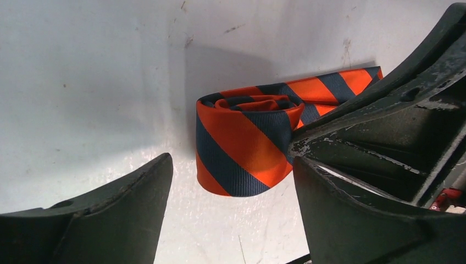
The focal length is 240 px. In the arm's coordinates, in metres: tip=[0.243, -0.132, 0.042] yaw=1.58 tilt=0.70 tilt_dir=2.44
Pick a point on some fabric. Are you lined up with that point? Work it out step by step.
Fabric: pixel (249, 117)
Where the gripper would land if it went straight down: (230, 160)
Gap right in the picture ≈ 0.007 m
Gap up in the picture ≈ 0.029 m
Picture right, in the arm's axes = (cos(yaw), sin(yaw)) = (cos(1.58), sin(1.58)) = (-0.009, 1.000)
Picture up, in the arm's axes = (-sin(yaw), cos(yaw)) = (-1.000, -0.009)
Move = gap right × picture right + gap up × picture up = 0.007 × (-0.009, 1.000) + 0.029 × (-1.000, -0.009) = (-0.029, 0.007) m
New position = tip + move = (0.243, -0.132) + (-0.029, 0.007) = (0.214, -0.125) m
Length of the move = √((-0.029)² + 0.007²) = 0.030 m
Lined up (within 0.02 m)? 0.030 ≥ 0.02, so no
